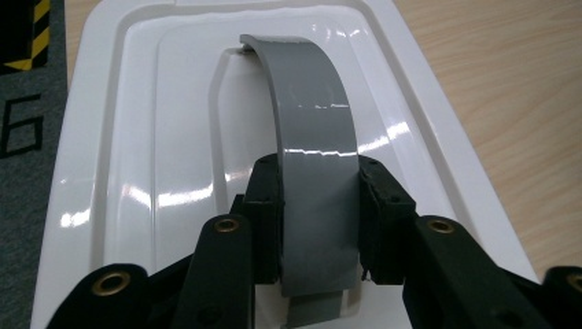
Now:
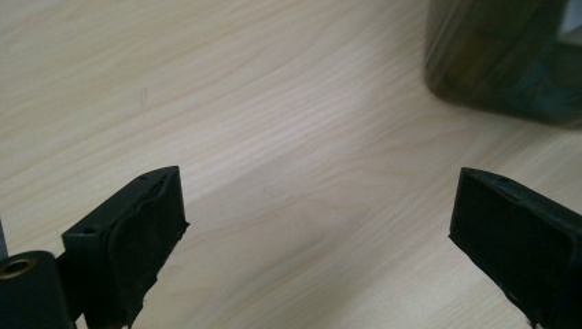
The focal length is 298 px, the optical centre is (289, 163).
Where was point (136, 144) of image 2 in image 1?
hidden
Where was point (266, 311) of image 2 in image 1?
out of view
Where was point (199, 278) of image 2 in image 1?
out of view
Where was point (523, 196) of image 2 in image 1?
on the gripper
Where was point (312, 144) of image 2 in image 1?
hidden
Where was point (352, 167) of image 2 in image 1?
hidden
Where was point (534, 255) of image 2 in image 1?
on the gripper
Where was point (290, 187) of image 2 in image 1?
hidden
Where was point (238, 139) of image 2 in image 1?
hidden
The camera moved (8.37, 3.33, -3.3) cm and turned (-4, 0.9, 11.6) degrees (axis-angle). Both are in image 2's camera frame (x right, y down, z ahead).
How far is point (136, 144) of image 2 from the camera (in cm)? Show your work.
Same point in image 1: hidden, so can't triangulate
Depth by eye ~ 20.4 cm
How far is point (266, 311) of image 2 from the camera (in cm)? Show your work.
Same point in image 1: out of view, so can't triangulate
Depth by eye ~ 16.8 cm
